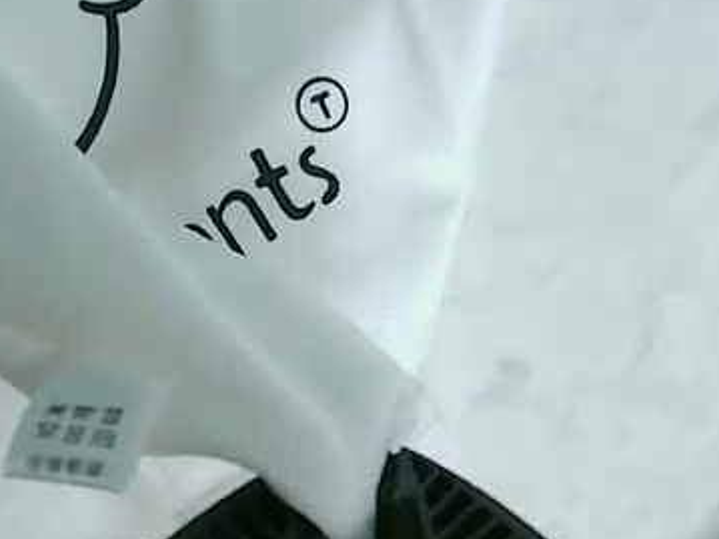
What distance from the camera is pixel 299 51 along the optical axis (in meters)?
0.215

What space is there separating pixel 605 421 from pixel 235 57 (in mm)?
130

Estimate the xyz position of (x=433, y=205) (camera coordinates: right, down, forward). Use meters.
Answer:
(0.018, -0.016, 0.222)

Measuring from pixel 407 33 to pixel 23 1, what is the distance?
0.085 m

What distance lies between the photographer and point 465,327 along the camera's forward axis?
0.744ft

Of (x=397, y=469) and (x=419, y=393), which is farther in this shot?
(x=419, y=393)

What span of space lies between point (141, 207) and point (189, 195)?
0.011m

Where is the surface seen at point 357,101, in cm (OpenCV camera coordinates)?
(0.0, -3.9, 21.7)

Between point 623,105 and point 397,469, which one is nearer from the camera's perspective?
point 397,469

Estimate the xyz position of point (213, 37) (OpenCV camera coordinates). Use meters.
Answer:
(-0.033, -0.052, 0.214)

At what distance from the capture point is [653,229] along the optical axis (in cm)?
22.7

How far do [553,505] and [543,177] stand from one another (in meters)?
0.087

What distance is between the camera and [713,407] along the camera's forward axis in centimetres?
23.5

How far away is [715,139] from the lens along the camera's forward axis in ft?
0.742

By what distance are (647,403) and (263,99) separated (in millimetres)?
125

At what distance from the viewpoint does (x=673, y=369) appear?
23.3cm

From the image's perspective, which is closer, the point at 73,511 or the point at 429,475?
the point at 429,475

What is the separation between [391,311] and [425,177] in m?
0.034

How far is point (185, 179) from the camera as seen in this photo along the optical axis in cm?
21.7

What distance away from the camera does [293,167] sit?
8.64 inches

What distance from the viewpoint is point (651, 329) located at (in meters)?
0.231
